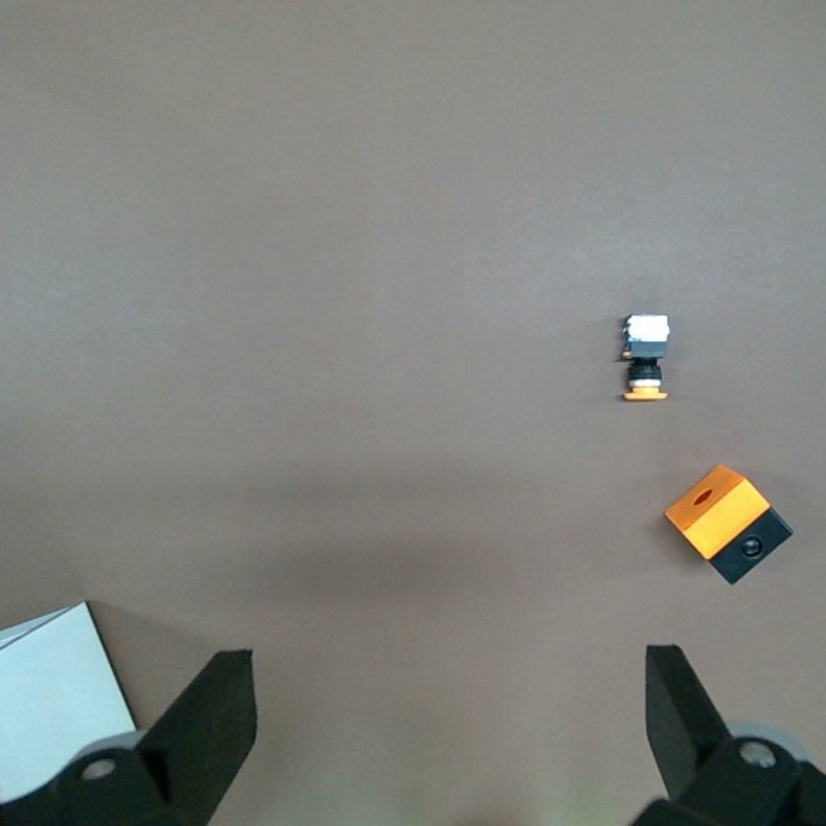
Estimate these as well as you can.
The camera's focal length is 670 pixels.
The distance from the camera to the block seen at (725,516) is 22.5 inches.
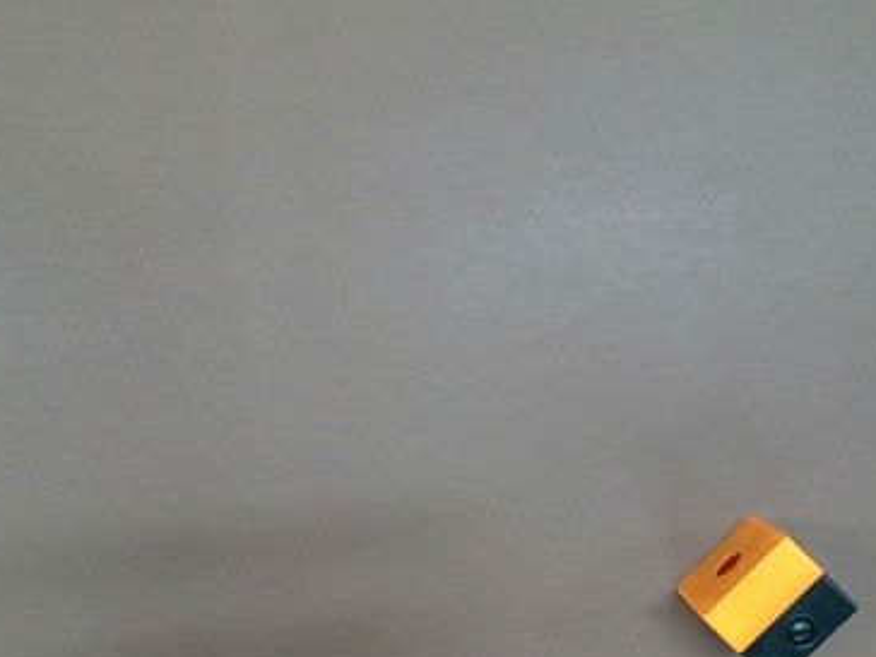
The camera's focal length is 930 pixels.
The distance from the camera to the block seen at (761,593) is 22.2 inches.
